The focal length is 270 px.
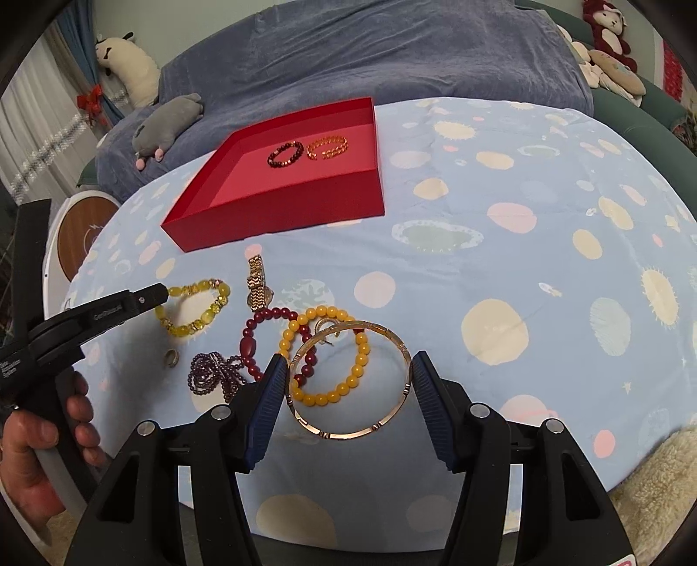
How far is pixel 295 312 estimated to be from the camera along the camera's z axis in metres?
0.193

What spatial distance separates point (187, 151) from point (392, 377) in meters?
1.142

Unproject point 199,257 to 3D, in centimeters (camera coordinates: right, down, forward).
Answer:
(-16.7, -3.9, 26.6)

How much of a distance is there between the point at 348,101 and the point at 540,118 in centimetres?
34.3

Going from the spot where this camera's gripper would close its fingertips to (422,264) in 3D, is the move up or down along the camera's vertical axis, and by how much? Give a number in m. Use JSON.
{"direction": "up", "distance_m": 0.058}

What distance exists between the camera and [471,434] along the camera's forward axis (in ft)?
0.227

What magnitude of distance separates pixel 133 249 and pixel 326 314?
38.9 centimetres

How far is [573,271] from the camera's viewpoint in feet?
0.523

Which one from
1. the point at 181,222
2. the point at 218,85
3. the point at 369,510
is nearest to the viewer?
the point at 369,510

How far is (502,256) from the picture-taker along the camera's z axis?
7.20 inches

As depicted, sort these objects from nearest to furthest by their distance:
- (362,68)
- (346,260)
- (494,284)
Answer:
(494,284) → (346,260) → (362,68)

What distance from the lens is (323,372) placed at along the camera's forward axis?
16.7 cm

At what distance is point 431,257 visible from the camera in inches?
7.75

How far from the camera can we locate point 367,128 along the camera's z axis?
35.4cm

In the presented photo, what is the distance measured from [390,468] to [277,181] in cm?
32.7

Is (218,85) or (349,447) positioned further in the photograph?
(218,85)

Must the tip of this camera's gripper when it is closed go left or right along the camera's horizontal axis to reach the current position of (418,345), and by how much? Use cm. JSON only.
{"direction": "right", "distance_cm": 4.2}

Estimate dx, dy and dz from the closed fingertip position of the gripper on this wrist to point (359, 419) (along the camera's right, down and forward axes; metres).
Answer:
(0.004, 0.037, 0.016)

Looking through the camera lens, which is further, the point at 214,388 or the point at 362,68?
the point at 362,68

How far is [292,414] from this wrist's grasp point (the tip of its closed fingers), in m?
0.047

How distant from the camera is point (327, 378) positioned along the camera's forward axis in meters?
0.164

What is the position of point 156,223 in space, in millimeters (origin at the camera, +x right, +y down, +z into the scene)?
(-331, -120, 363)

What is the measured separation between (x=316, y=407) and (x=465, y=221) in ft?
0.608

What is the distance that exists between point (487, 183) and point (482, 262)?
0.357ft

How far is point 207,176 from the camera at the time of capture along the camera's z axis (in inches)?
12.54

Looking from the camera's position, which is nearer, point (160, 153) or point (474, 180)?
point (474, 180)

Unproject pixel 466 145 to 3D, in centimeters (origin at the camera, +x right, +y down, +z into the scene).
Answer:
(14.7, -18.6, 28.1)
